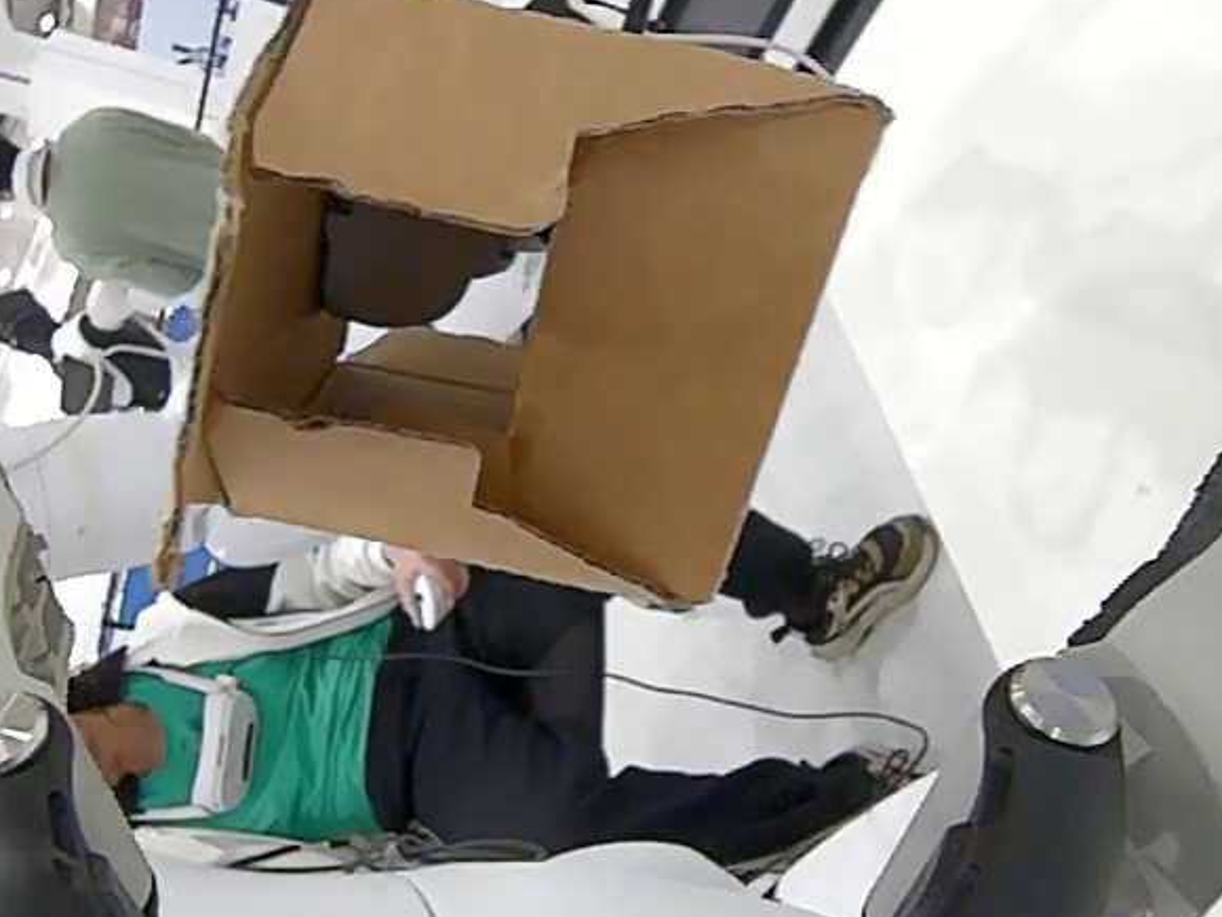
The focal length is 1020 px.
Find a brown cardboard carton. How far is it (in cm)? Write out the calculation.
Pixel: (683, 180)
Edges: (469, 561), (578, 24)
Span in pixels = sqrt((578 - 469)**2 + (561 - 24)**2) = 548 px
Actual span ~ 8.0 cm
Depth = focal length * actual span / span in pixels = 1020 * 8.0 / 548 = 14.9 cm
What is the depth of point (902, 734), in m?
1.322
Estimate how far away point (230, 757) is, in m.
1.170
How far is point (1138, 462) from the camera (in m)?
0.361
